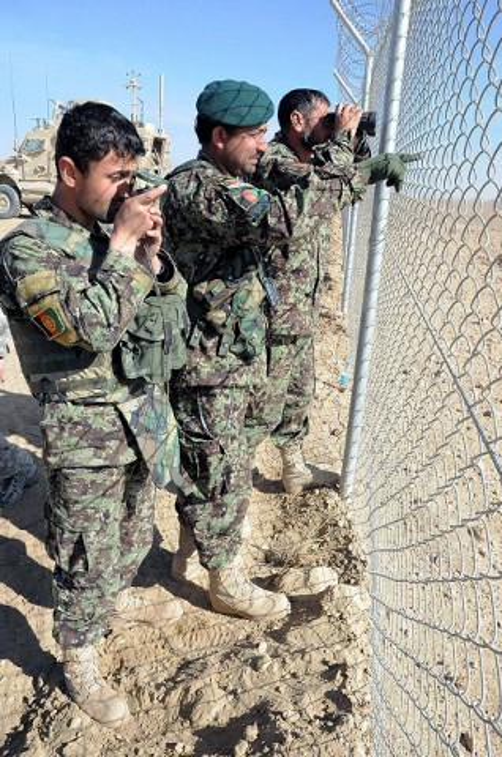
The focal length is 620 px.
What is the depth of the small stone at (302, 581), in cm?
255.8
